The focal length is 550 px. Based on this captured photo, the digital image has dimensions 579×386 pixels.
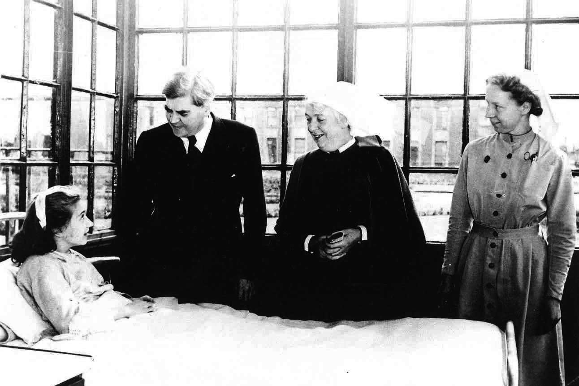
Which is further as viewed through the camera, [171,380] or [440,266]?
[440,266]

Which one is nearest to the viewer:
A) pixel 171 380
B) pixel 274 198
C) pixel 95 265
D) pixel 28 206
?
pixel 171 380

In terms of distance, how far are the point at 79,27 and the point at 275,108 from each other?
1311 mm

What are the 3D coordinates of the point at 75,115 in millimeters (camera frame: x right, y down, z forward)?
(-1303, -471, 3342)

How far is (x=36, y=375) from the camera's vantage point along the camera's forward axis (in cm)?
147

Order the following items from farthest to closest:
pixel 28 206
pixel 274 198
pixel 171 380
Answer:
pixel 274 198 > pixel 28 206 > pixel 171 380

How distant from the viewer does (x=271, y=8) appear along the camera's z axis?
3.69 m

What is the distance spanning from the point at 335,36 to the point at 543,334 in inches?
84.6

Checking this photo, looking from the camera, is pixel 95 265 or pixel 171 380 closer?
pixel 171 380

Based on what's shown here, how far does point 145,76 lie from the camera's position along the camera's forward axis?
389cm

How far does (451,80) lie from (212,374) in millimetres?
2383

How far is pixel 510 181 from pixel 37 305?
88.2 inches

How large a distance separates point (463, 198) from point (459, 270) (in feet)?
1.23

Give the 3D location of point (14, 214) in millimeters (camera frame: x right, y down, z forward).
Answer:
(-1335, 102, 2672)

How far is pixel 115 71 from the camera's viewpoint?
3.78m

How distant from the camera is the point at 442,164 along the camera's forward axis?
11.3ft

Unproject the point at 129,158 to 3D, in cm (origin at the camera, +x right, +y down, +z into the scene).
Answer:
(-112, -24, 384)

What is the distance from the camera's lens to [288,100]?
3.66m

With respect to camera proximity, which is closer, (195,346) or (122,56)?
(195,346)

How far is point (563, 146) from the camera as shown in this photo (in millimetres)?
3264

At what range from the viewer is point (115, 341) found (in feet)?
7.36

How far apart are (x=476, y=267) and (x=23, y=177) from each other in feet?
7.89

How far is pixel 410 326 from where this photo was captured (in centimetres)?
240
